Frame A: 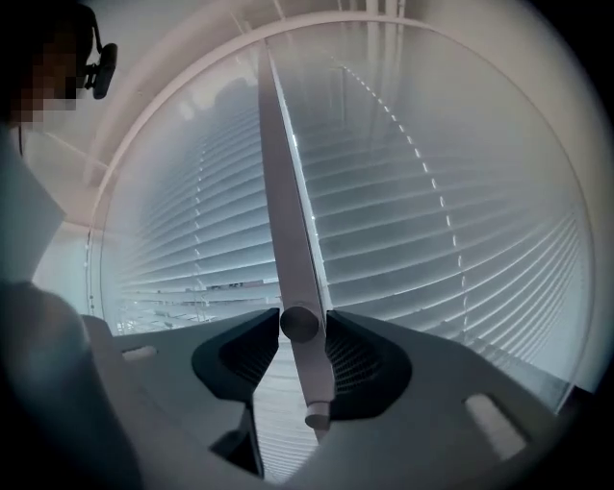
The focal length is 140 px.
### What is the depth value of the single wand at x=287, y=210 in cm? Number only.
11.9

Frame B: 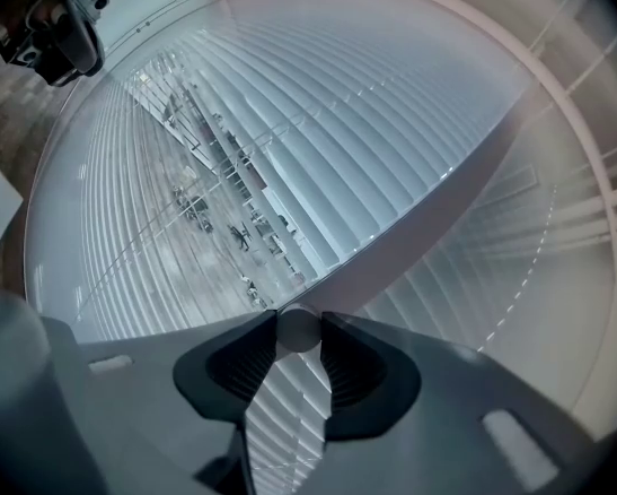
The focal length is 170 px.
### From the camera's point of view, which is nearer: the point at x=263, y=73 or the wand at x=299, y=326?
wand at x=299, y=326

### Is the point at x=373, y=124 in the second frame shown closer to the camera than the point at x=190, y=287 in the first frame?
Yes.

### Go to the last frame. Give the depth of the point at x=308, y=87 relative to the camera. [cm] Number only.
18.7

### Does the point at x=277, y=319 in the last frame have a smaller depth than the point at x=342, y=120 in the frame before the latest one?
Yes.

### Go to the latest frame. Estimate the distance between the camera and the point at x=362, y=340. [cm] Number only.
7.1

